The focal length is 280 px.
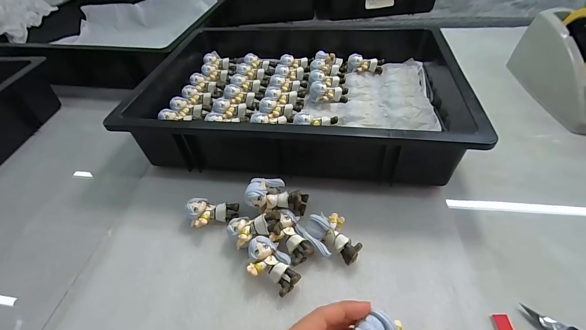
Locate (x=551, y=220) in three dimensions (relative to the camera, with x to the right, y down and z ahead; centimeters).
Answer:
(29.4, 6.3, 32.4)

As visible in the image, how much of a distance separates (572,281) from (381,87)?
341 mm

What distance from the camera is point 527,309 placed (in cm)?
26.0

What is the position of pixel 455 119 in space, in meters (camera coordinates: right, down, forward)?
(0.214, -0.060, 0.373)

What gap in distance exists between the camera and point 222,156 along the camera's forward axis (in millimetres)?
411

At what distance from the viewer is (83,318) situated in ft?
0.92

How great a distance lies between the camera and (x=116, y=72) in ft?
1.82

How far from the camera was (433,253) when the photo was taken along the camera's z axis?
0.30 meters

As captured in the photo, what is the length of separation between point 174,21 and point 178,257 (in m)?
0.65

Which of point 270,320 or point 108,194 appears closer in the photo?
point 270,320

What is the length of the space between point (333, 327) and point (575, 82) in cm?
49.2

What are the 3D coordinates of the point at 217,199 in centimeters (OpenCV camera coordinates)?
(-10.3, 4.6, 38.5)

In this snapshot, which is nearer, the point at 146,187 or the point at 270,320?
the point at 270,320

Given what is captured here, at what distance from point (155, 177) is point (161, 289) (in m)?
0.17

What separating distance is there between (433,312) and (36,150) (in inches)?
24.45

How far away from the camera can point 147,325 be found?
0.27m

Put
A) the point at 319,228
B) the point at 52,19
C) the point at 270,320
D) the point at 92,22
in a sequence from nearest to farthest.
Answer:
the point at 270,320 → the point at 319,228 → the point at 52,19 → the point at 92,22

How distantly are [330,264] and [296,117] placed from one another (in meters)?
0.19

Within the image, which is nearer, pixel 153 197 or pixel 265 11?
pixel 153 197

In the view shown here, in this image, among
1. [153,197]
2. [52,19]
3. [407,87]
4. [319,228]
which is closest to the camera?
[319,228]

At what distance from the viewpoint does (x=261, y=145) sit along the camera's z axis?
0.41 m

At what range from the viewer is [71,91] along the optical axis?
57.0 cm

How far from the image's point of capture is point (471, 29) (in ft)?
2.19
